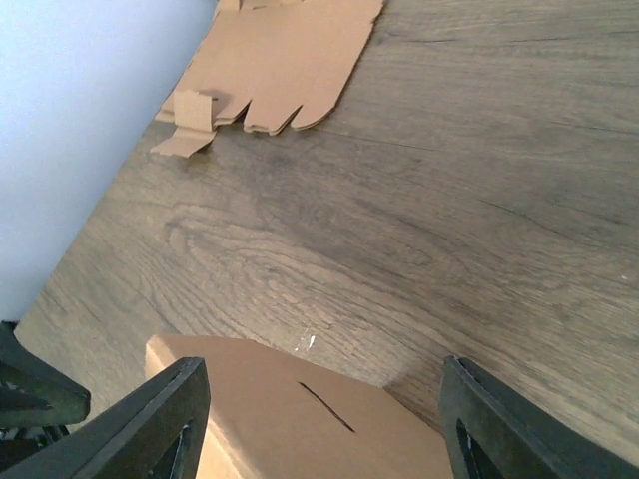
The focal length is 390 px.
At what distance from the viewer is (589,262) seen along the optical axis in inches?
11.06

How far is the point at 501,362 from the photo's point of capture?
284 mm

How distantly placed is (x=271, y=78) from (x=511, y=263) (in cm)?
40.5

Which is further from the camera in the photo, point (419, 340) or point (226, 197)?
point (226, 197)

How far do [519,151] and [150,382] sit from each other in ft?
1.154

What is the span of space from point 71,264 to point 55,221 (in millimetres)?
106

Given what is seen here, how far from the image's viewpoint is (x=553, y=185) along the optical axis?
1.030 ft

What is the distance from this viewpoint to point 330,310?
0.369m

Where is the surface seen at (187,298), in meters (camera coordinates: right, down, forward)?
(-0.157, 0.072, 0.468)

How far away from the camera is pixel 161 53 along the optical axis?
714mm

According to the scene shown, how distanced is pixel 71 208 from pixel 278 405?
70.7cm

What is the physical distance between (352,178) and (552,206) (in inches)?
7.43

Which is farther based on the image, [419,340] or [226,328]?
[226,328]

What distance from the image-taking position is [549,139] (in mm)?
329

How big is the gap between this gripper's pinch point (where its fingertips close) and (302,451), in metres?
0.033

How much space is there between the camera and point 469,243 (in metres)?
0.329

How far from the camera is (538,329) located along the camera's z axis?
281 mm

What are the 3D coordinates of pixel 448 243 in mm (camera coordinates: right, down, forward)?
(114, 4, 338)

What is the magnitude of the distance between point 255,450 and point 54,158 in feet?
2.338

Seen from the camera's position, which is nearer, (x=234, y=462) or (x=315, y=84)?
(x=234, y=462)

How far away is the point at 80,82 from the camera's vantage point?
0.635 m

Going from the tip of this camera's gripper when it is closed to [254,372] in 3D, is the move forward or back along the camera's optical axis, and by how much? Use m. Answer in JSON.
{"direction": "forward", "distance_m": 0.057}

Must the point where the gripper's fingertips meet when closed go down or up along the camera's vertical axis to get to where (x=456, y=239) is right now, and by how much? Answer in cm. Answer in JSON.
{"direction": "up", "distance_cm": 3.4}

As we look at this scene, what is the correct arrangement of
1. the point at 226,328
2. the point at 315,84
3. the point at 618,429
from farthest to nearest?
the point at 315,84, the point at 226,328, the point at 618,429

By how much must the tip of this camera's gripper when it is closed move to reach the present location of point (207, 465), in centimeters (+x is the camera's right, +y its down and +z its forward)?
(-3.3, 2.9, 1.3)

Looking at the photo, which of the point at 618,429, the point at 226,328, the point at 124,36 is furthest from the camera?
the point at 124,36

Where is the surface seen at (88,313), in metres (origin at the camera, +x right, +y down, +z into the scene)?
(-0.329, 0.107, 0.555)
